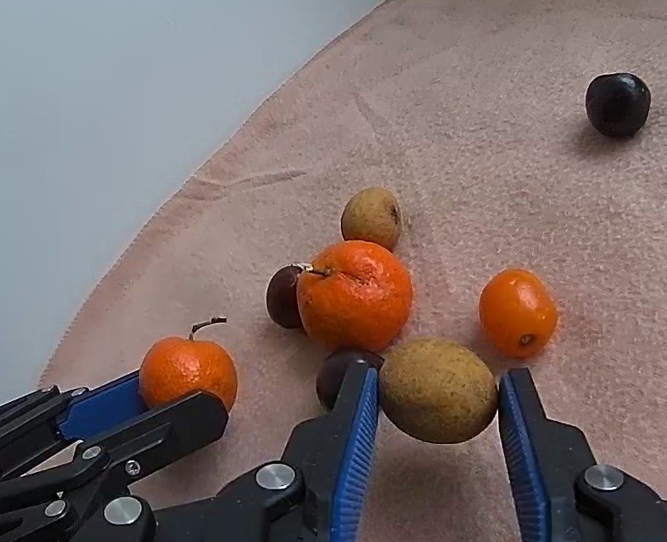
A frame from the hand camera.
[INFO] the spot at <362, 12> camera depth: 355 mm
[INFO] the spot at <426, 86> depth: 262 mm
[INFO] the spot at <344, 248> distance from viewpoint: 177 mm
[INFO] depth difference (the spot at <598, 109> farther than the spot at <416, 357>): 52 mm
